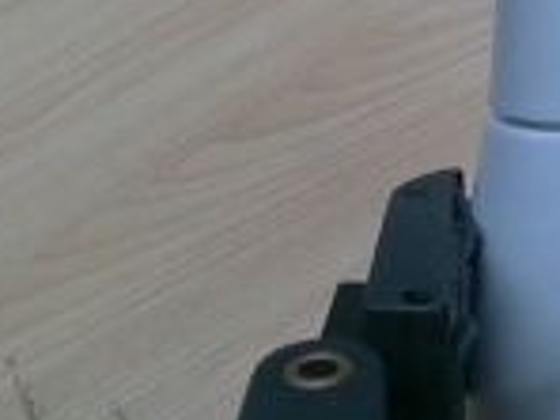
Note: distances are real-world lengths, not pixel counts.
(1) Can you measure the spot at pixel column 293, row 104 to the spot at pixel column 558, row 28? A rough figure will do. Write numbers in words.
Solution: Nineteen centimetres.
(2) How much farther than the spot at pixel column 558, row 28 is the spot at pixel column 293, row 104 from the camera? A rough figure will do. Write numbers in words.
Solution: Eighteen centimetres.
(3) For this photo, is the spot at pixel column 308, row 51 or the spot at pixel column 440, row 346 closer to the camera?
Solution: The spot at pixel column 440, row 346.
(4) What's the depth of the spot at pixel column 206, row 149 in this frame? A rough figure will do. Write numbers in words.
Solution: Twenty-seven centimetres.
(5) How far does the camera sit from the spot at pixel column 418, row 327? A rough figure will do. Write numbers in words.
Solution: Eight centimetres.
(6) Estimate the camera's range to the spot at pixel column 134, row 96. A rough figure will do. Write numbers in words.
Solution: Twenty-eight centimetres.
(7) Between the spot at pixel column 440, row 346 and the spot at pixel column 134, row 96, what's the distance? A rough figure will do. Write numbers in words.
Solution: Twenty-two centimetres.
